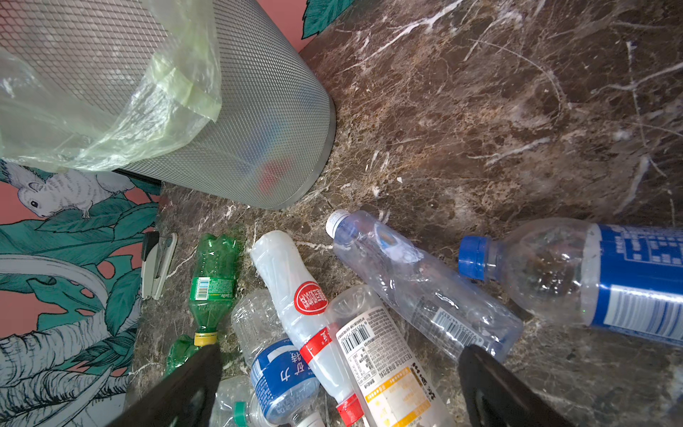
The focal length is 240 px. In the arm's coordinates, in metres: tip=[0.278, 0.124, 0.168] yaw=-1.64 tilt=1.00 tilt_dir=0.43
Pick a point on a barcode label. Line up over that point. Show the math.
Barcode label: at (444, 321)
Going straight down, the gripper lands at: (424, 339)
Gap right in the picture ~ 0.018 m
Gap up in the picture ~ 0.012 m
Picture right, in the arm's axes = (cos(yaw), sin(yaw)) = (cos(-1.64), sin(-1.64)) = (-0.069, -0.998)
Picture up, in the arm's axes = (-sin(yaw), cos(yaw)) = (0.998, -0.069)
Move = gap right * picture right + gap up * picture up = 0.018 * (-0.069, -0.998) + 0.012 * (0.998, -0.069) = (0.011, -0.019) m
Target = tip + move = (0.278, 0.124) + (0.011, -0.019) = (0.289, 0.105) m
Length of the move = sqrt(0.011**2 + (-0.019)**2) = 0.022 m
Lined up already (within 0.02 m)? 0.022 >= 0.02, so no
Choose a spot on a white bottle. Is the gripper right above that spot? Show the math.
White bottle: at (404, 401)
Going straight down, the gripper lands at: (424, 339)
Gap right in the picture ~ -0.018 m
Gap up in the picture ~ -0.038 m
Picture right, in the arm's axes = (cos(yaw), sin(yaw)) = (cos(-1.64), sin(-1.64)) = (-0.069, -0.998)
Picture up, in the arm's axes = (-sin(yaw), cos(yaw)) = (0.998, -0.069)
Move = gap right * picture right + gap up * picture up = -0.018 * (-0.069, -0.998) + (-0.038) * (0.998, -0.069) = (-0.037, 0.021) m
Target = tip + move = (0.278, 0.124) + (-0.037, 0.021) = (0.241, 0.145) m
Length of the move = sqrt((-0.037)**2 + 0.021**2) = 0.043 m
Lined up (within 0.02 m)? 0.043 >= 0.02, so no
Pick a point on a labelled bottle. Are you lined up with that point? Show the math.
Labelled bottle: at (580, 272)
Going straight down, the gripper lands at: (424, 339)
Gap right in the picture ~ 0.093 m
Gap up in the picture ~ 0.035 m
Picture right, in the arm's axes = (cos(yaw), sin(yaw)) = (cos(-1.64), sin(-1.64)) = (-0.069, -0.998)
Picture up, in the arm's axes = (-sin(yaw), cos(yaw)) = (0.998, -0.069)
Move = gap right * picture right + gap up * picture up = 0.093 * (-0.069, -0.998) + 0.035 * (0.998, -0.069) = (0.029, -0.095) m
Target = tip + move = (0.278, 0.124) + (0.029, -0.095) = (0.307, 0.029) m
Length of the move = sqrt(0.029**2 + (-0.095)**2) = 0.099 m
Lined up (within 0.02 m)? 0.099 >= 0.02, so no
